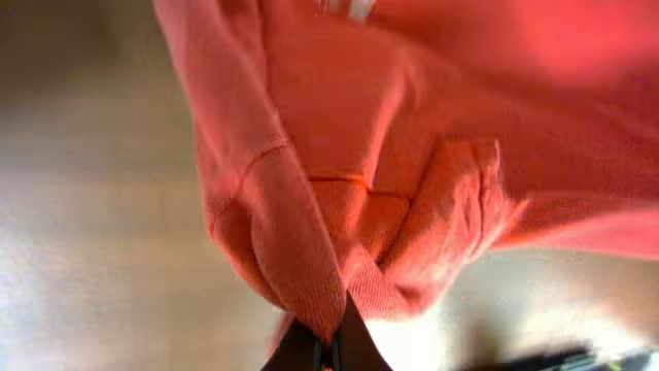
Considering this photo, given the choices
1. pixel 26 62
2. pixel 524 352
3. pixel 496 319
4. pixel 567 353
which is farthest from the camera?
pixel 567 353

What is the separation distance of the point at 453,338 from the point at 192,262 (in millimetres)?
362

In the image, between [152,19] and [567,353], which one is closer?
[152,19]

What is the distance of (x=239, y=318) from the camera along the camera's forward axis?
32.2cm

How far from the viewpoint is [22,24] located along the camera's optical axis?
194mm

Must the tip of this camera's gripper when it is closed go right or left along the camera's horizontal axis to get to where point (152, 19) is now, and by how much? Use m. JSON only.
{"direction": "left", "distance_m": 0.114}

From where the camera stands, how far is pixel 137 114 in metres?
0.230

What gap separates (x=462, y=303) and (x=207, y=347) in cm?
31.0

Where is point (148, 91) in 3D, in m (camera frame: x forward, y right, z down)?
(0.228, -0.125, -0.065)

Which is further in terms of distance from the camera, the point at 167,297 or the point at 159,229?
the point at 167,297

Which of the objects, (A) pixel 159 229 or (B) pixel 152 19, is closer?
(B) pixel 152 19

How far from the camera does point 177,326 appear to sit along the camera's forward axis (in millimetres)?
302

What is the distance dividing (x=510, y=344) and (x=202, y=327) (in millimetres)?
458

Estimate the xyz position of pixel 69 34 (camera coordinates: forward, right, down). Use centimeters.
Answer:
(20.3, -16.0, -9.3)

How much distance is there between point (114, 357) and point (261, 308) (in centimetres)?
13.1

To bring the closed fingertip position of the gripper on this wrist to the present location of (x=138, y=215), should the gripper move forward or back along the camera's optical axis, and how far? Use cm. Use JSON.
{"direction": "forward", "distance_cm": 16.0}

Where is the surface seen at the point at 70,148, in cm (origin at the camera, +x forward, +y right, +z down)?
(22.4, -17.6, -2.5)

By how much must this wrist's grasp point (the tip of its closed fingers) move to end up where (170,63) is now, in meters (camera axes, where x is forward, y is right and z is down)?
(0.131, -0.108, -0.117)

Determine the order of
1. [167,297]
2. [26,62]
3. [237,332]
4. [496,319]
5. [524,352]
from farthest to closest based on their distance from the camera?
[524,352], [496,319], [237,332], [167,297], [26,62]

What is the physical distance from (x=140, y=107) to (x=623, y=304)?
0.795 meters

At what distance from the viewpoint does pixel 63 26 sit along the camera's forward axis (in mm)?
201

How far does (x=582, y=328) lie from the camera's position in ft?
1.876

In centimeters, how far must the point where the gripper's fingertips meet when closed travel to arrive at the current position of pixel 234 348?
28.7

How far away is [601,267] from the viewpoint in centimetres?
51.7

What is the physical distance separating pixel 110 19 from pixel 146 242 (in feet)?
0.526

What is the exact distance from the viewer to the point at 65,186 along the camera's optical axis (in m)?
0.231

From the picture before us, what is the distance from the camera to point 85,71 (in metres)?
0.212
